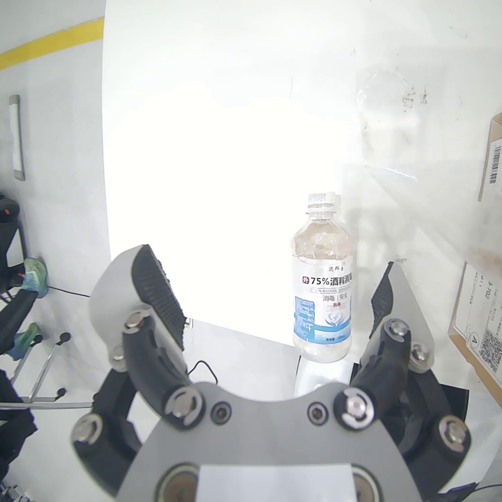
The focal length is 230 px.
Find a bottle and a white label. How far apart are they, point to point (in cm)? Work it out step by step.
Bottle: at (323, 246), depth: about 21.9 cm
White label: at (321, 283), depth: about 22.1 cm
Offset across the image: about 3.5 cm
Depth offset = 22.1 - 21.9 = 0.2 cm
Distance = sqrt(offset across the image^2 + depth offset^2) = sqrt(3.5^2 + 0.2^2) = 3.5 cm
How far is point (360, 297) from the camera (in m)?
0.277
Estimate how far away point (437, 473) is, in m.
0.057
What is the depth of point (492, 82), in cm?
19.3
